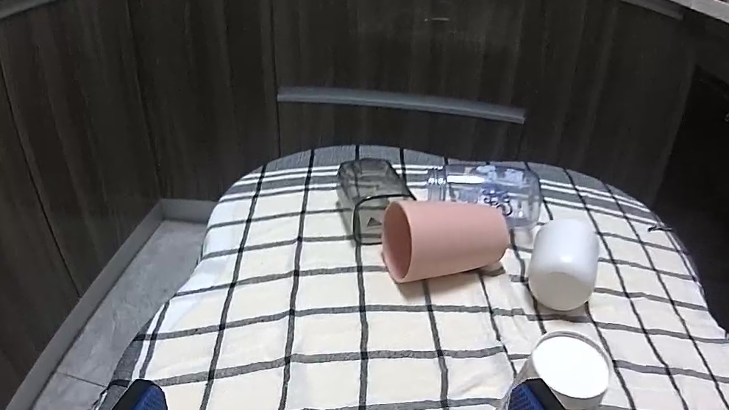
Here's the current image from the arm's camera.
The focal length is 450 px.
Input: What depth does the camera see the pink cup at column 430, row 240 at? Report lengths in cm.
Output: approximately 37.6 centimetres
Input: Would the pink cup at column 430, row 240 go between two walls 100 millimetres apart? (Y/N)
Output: Y
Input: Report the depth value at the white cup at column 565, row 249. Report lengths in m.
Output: approximately 0.361 metres
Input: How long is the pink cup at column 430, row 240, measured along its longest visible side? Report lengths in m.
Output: approximately 0.120 metres
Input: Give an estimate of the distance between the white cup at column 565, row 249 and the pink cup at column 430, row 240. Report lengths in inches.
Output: approximately 4.8 inches
